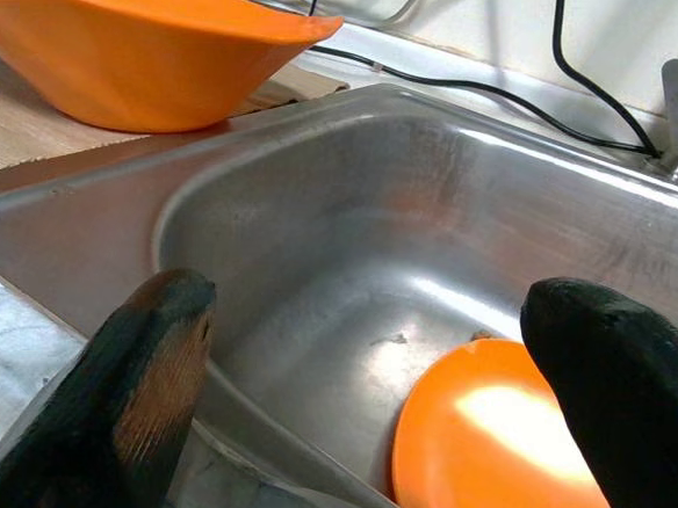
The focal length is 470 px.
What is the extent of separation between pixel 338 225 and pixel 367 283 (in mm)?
76

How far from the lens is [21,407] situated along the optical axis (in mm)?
91

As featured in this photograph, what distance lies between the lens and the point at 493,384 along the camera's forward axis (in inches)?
14.69

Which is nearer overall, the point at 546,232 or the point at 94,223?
the point at 94,223

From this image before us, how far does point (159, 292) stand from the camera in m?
0.081

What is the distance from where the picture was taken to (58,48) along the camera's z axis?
16.4cm

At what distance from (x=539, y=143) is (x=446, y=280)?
15.0 centimetres

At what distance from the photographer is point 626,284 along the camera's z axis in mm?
391

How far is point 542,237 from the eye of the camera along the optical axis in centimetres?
40.8

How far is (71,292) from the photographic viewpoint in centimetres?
13.1

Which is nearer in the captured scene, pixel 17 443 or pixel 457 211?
pixel 17 443

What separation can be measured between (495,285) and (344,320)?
0.151 meters

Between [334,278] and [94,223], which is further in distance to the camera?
[334,278]

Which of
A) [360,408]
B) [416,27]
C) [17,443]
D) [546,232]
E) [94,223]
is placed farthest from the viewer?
[416,27]

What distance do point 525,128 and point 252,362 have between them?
13.00 inches

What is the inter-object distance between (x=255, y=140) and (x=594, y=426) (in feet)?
0.749

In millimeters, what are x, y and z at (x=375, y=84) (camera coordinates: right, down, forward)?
(36, -169, 456)

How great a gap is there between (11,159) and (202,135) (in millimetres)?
90

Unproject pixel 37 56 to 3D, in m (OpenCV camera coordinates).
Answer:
(-0.114, -0.075, 0.172)

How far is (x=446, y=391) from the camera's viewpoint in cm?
35.7

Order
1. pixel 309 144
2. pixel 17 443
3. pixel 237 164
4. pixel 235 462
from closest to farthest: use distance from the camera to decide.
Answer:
pixel 17 443 → pixel 235 462 → pixel 237 164 → pixel 309 144

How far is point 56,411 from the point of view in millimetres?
57

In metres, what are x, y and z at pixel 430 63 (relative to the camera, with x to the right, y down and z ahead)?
(0.097, -0.203, 0.488)
